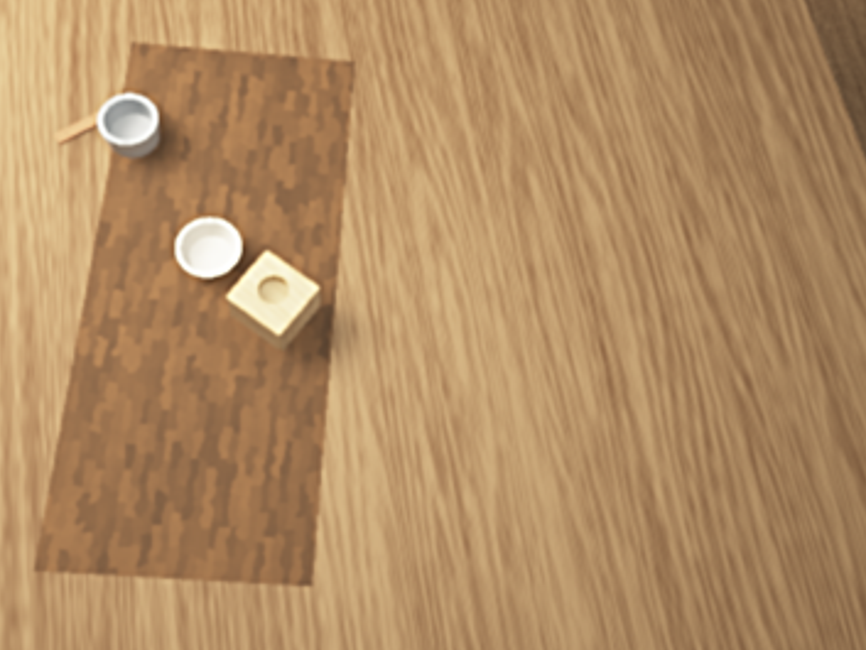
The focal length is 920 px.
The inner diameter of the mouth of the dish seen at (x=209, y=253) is 6.5 centimeters.
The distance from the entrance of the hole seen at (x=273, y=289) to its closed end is 1.5 centimeters.
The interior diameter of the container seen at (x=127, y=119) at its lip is 5.9 centimeters.
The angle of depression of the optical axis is 68°.
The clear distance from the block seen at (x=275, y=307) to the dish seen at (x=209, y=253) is 2.8 centimeters.
